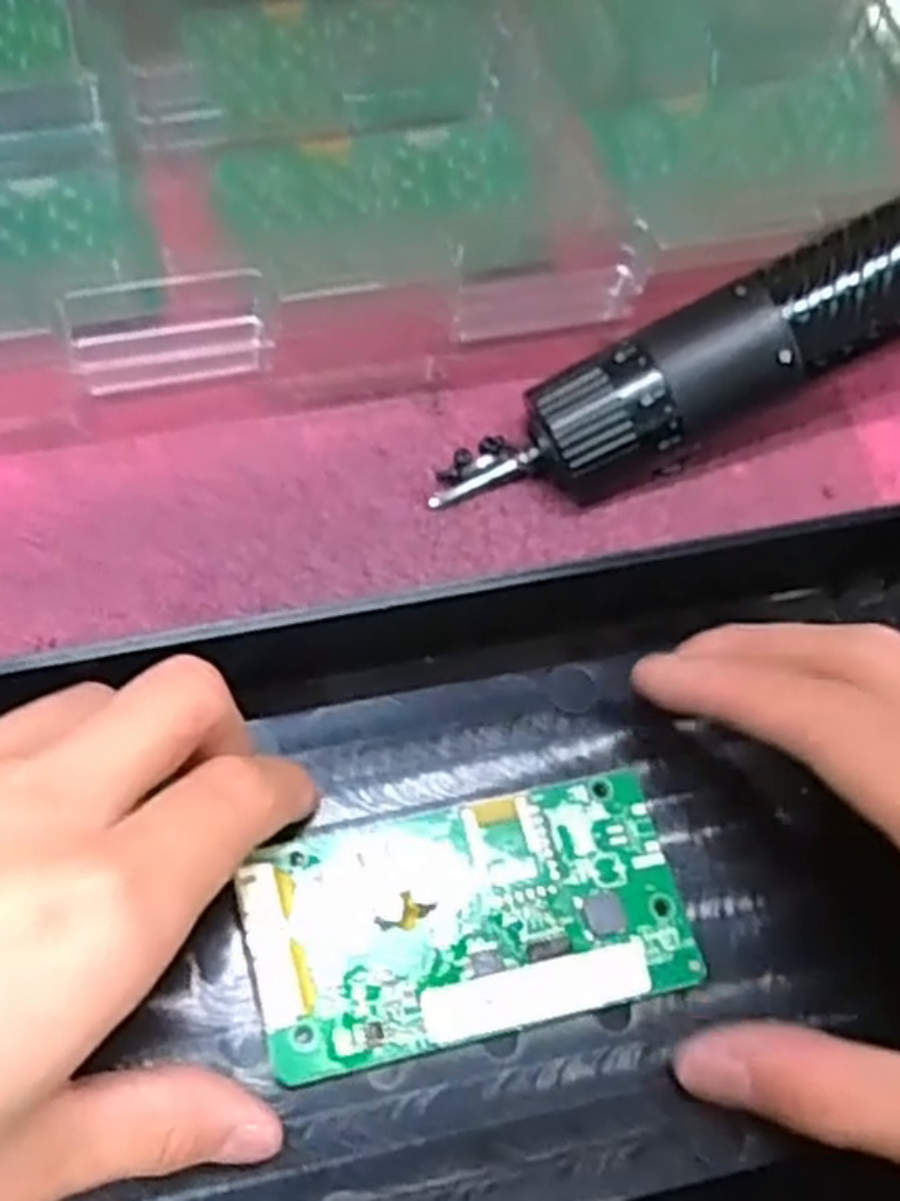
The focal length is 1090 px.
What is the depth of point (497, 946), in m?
0.233
